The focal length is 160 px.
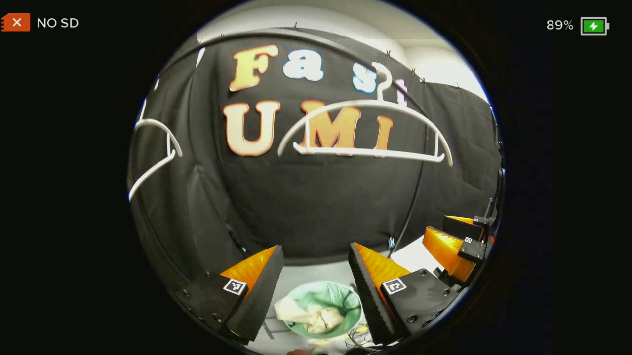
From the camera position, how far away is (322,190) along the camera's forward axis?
3.103 feet

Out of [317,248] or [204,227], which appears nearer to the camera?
[204,227]

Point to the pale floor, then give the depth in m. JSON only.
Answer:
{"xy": [316, 273], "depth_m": 1.074}

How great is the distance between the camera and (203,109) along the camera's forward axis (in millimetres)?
638

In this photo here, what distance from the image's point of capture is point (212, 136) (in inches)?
28.38

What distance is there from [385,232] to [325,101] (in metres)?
1.263

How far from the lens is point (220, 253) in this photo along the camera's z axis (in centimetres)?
85.1

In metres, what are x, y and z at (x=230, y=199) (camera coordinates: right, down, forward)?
(-0.545, 0.149, 0.898)

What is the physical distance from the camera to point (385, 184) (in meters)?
1.019

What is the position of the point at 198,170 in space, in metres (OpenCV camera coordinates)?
(-0.682, -0.058, 0.736)

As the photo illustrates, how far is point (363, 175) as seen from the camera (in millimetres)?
969

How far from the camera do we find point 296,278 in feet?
3.305

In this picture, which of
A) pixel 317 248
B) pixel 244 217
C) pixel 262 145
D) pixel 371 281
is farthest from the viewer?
pixel 317 248

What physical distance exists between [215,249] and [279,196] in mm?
660

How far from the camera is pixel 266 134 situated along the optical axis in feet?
2.329

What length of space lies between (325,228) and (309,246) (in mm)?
225

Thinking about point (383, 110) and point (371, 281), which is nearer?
point (371, 281)

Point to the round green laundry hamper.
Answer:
(323, 308)

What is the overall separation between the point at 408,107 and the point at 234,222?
5.085ft
